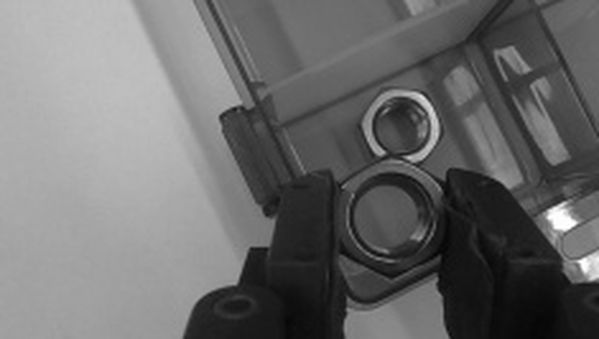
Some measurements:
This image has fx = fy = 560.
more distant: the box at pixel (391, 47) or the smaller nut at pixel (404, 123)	the smaller nut
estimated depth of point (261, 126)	11.8 centimeters
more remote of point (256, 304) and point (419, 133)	point (419, 133)
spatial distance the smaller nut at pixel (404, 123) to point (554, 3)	6.1 centimeters
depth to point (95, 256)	15.5 centimeters
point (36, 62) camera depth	16.0 centimeters
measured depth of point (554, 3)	15.9 centimeters
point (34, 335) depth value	15.3 centimeters
